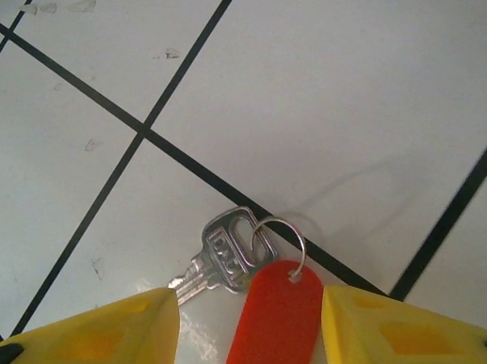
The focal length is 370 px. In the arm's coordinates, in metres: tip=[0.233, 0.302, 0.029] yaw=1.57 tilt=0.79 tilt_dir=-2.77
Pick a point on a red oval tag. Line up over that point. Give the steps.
Red oval tag: at (270, 324)
Spot straight below the gripper: (269, 300)
Gap right in the picture ≈ 0.000 m
Gap up in the picture ≈ -0.007 m
Picture right, in the arm's axes = (cos(yaw), sin(yaw)) = (cos(1.57), sin(1.57)) = (0.001, 1.000)
Picture up, in the arm's axes = (-sin(yaw), cos(yaw)) = (-1.000, 0.001)
Move = gap right * picture right + gap up * picture up = 0.000 * (0.001, 1.000) + (-0.007) * (-1.000, 0.001) = (0.007, 0.000) m
Goal = tip + move = (0.233, 0.302) + (0.007, 0.000) = (0.240, 0.302) m
Distance to move = sqrt(0.007^2 + 0.000^2) = 0.007 m
Already lined up (within 0.02 m)? 0.007 < 0.02, so yes
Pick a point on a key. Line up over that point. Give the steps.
Key: at (224, 260)
Spot straight below the gripper: (269, 300)
Gap right in the picture ≈ -0.015 m
Gap up in the picture ≈ 0.012 m
Picture right, in the arm's axes = (cos(yaw), sin(yaw)) = (cos(1.57), sin(1.57)) = (0.001, 1.000)
Picture up, in the arm's axes = (-sin(yaw), cos(yaw)) = (-1.000, 0.001)
Move = gap right * picture right + gap up * picture up = -0.015 * (0.001, 1.000) + 0.012 * (-1.000, 0.001) = (-0.012, -0.015) m
Goal = tip + move = (0.233, 0.302) + (-0.012, -0.015) = (0.221, 0.287) m
Distance to move = sqrt((-0.012)^2 + (-0.015)^2) = 0.019 m
Already lined up (within 0.02 m)? 0.019 < 0.02, so yes
